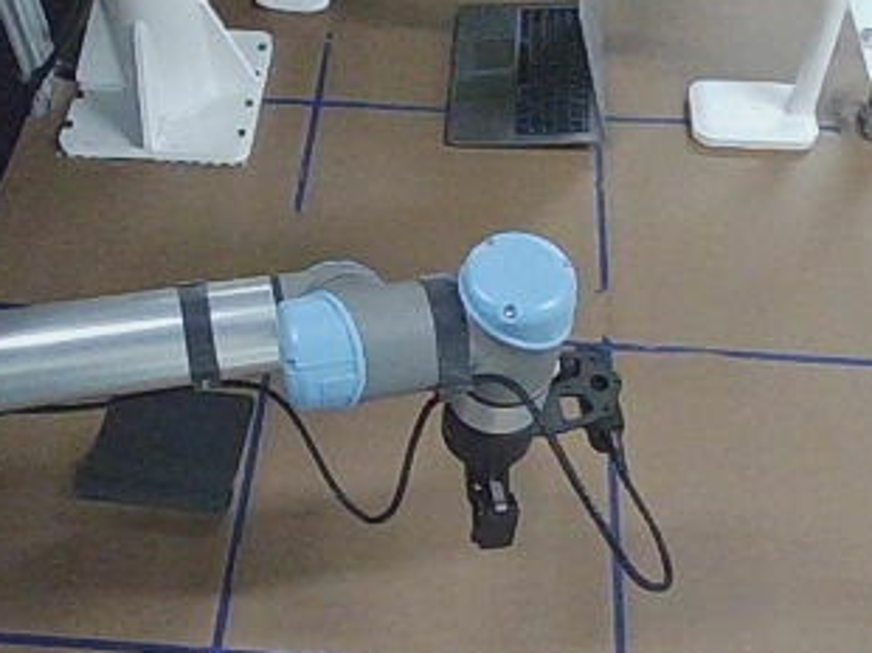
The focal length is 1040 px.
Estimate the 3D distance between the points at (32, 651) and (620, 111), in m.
1.030
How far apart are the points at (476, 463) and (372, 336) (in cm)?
19.8
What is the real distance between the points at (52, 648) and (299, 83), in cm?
86.1
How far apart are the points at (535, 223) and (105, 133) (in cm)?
60.0
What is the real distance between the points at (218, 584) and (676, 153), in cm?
84.3
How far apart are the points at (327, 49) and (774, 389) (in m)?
0.821
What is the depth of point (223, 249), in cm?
132.3
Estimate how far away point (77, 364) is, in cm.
74.5
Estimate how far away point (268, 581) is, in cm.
106.6
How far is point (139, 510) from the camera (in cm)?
111.3
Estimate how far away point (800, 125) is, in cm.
143.0
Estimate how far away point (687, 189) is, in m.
1.388
